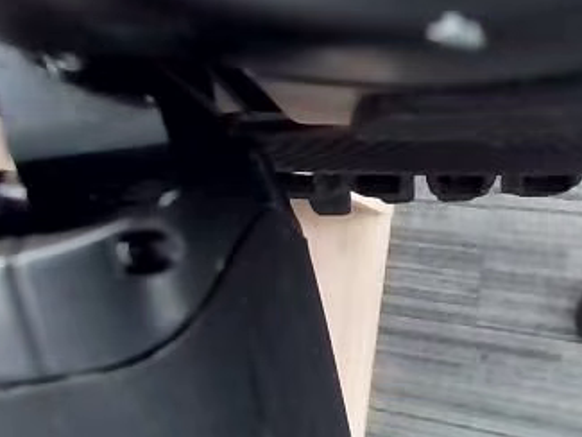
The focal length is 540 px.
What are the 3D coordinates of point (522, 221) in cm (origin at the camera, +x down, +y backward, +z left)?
(0.1, -59.2, -26.2)

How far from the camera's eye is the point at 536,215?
58.5 centimetres

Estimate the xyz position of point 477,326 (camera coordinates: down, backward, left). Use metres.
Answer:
(0.125, -0.599, -0.217)

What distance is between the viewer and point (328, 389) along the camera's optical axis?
0.066 meters

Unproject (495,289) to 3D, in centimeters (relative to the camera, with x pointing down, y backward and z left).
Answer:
(8.0, -59.6, -23.5)

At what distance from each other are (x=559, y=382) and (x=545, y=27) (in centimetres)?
60.3

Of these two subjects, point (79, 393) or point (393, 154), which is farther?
point (393, 154)

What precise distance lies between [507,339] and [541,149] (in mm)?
573

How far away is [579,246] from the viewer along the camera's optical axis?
558mm

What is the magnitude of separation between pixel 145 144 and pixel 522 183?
0.066 m

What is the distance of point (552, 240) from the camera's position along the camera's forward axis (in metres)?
0.572

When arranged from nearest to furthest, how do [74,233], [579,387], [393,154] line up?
[74,233] < [393,154] < [579,387]

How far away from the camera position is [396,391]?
2.080 feet

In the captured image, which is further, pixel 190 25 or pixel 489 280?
pixel 489 280

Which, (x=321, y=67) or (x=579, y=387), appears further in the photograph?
(x=579, y=387)

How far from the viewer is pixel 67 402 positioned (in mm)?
49

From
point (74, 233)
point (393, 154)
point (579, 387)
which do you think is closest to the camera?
point (74, 233)

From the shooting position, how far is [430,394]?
614mm

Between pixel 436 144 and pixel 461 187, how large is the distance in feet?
0.099

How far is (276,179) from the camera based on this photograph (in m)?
0.068

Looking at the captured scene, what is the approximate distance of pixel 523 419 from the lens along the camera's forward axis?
0.559 meters

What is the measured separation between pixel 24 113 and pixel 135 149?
0.036 ft
